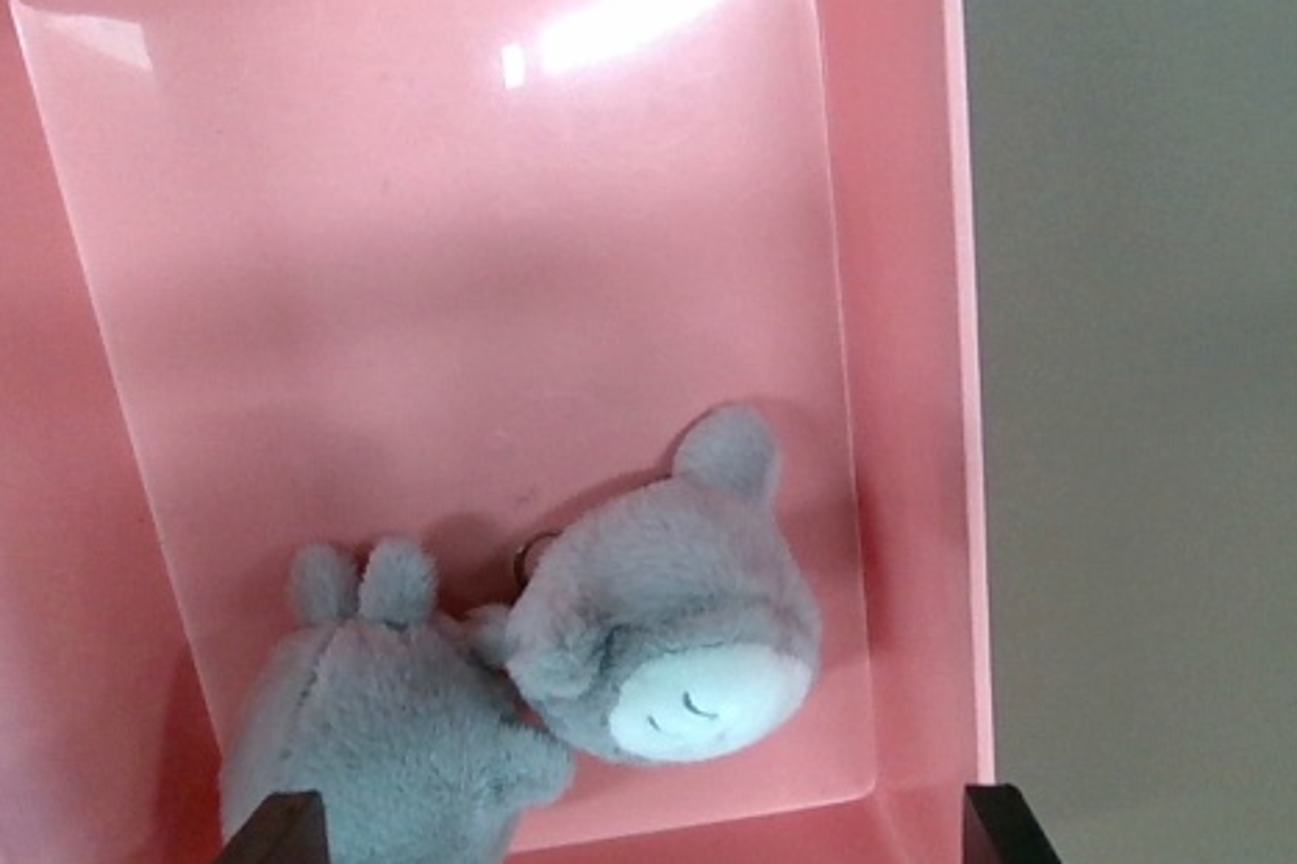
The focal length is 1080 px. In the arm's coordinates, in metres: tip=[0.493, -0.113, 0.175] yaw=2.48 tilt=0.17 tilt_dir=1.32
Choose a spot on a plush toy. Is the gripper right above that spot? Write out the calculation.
Plush toy: pixel (373, 715)
Going straight down, the gripper lands at: (637, 490)
Offset right in the image: about -0.074 m
Offset up in the image: about -0.056 m
Image right, in the arm's axes = (cos(yaw), sin(yaw)) = (cos(2.48), sin(2.48)) = (-0.789, 0.614)
Image up, in the arm's axes = (-sin(yaw), cos(yaw)) = (-0.614, -0.789)
Move = offset right * image right + offset up * image up = -0.074 * (-0.789, 0.614) + (-0.056) * (-0.614, -0.789) = (0.093, -0.001) m
New position = tip + move = (0.493, -0.113) + (0.093, -0.001) = (0.586, -0.114) m
Length of the move = sqrt(0.093^2 + (-0.001)^2) = 0.093 m
Lined up (within 0.02 m)? 0.093 >= 0.02, so no
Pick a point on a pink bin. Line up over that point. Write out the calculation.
Pink bin: pixel (331, 154)
Going straight down, the gripper lands at: (637, 490)
Offset right in the image: about -0.082 m
Offset up in the image: about 0.093 m
Image right, in the arm's axes = (cos(yaw), sin(yaw)) = (cos(2.48), sin(2.48)) = (-0.789, 0.614)
Image up, in the arm's axes = (-sin(yaw), cos(yaw)) = (-0.614, -0.789)
Move = offset right * image right + offset up * image up = -0.082 * (-0.789, 0.614) + 0.093 * (-0.614, -0.789) = (0.008, -0.124) m
New position = tip + move = (0.493, -0.113) + (0.008, -0.124) = (0.501, -0.237) m
Length of the move = sqrt(0.008^2 + (-0.124)^2) = 0.124 m
Lined up before moving (within 0.02 m)? 0.124 >= 0.02, so no
